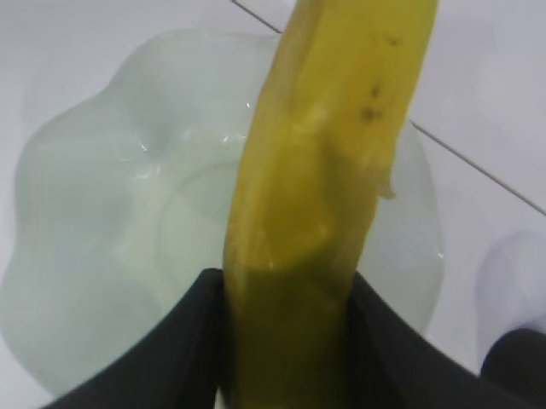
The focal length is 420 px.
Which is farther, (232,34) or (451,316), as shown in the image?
(451,316)

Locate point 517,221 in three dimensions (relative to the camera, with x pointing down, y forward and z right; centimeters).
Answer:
(2.3, 31.3, 18.0)

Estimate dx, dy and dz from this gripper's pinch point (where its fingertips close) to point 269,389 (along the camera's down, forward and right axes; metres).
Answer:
(0.013, -0.027, -0.003)

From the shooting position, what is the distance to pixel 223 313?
0.110 m

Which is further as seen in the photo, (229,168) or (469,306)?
(469,306)

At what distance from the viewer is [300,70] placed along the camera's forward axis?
0.296 ft

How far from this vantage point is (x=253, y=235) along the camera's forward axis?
92 mm

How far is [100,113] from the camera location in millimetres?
223

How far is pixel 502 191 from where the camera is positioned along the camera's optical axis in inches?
12.12

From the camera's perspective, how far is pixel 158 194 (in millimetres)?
235

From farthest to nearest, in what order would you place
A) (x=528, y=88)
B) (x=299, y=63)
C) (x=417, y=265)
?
1. (x=528, y=88)
2. (x=417, y=265)
3. (x=299, y=63)

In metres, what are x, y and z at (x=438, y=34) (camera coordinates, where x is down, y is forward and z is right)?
(-0.107, 0.289, 0.112)

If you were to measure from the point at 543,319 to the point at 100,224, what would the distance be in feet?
1.058

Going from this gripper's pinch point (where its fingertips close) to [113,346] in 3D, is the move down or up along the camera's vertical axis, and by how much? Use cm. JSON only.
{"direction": "down", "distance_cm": 5.3}

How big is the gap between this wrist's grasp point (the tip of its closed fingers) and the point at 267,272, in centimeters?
3.3

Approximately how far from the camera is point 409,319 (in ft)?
0.940

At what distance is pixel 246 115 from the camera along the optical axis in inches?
9.48

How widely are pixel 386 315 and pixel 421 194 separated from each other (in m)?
0.184

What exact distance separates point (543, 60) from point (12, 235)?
369 millimetres

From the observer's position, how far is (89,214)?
8.84 inches

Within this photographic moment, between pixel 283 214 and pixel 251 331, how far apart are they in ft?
0.089

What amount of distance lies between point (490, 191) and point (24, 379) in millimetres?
313

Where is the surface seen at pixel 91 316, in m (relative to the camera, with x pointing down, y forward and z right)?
(0.068, 0.227, -0.097)

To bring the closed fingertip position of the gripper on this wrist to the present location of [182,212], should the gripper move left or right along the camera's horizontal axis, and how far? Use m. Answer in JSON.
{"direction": "left", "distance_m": 0.054}

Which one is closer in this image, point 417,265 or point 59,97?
point 59,97

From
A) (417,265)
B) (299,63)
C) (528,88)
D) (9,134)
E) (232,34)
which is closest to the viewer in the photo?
(299,63)

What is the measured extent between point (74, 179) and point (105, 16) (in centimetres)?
8.8
